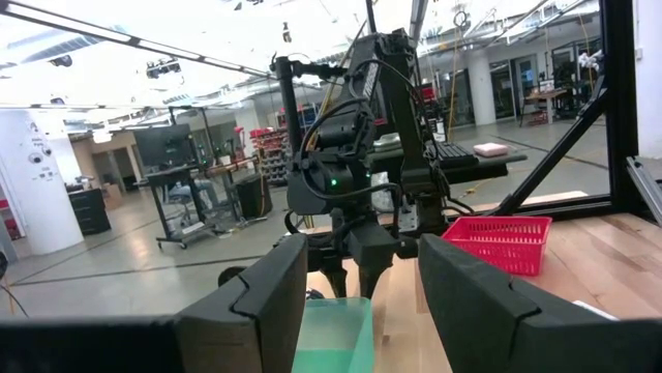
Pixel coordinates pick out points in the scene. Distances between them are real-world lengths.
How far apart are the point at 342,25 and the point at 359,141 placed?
507.6 centimetres

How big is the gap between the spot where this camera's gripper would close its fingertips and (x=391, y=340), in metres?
0.436

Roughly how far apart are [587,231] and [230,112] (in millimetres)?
5202

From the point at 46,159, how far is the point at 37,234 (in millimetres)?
1062

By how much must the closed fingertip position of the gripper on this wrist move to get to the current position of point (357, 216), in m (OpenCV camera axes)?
(0.023, 0.018, 0.364)

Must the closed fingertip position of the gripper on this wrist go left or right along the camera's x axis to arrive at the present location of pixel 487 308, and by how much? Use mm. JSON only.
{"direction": "right", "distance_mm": 21}

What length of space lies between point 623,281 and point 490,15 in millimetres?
5379

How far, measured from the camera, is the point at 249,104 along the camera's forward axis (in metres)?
5.315

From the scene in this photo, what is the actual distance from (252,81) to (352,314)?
5.389m

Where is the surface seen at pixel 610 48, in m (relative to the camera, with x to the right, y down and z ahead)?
(0.599, -0.306, 0.716)

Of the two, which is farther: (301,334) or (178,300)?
(178,300)

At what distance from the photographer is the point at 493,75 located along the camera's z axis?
5006 millimetres

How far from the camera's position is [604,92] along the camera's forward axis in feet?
2.428

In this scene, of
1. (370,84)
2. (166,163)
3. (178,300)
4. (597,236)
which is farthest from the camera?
(166,163)

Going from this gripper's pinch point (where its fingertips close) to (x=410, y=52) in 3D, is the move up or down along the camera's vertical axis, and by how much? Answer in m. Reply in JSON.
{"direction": "up", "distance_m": 0.261}

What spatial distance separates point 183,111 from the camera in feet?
17.222

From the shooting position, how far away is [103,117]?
17.276ft

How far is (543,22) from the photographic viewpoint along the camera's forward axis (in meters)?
4.875

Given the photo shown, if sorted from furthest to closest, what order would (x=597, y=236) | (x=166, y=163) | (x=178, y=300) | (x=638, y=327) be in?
(x=166, y=163)
(x=178, y=300)
(x=597, y=236)
(x=638, y=327)

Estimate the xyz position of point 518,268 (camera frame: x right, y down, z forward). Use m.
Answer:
(0.332, 0.142, 0.597)

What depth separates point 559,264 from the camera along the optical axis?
612mm

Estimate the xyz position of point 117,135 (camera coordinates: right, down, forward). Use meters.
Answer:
(-3.553, -0.894, 5.448)

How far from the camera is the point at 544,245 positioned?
580 mm

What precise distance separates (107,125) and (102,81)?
68.5 centimetres

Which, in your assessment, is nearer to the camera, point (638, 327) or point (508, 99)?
point (638, 327)

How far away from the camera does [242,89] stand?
5.346 meters
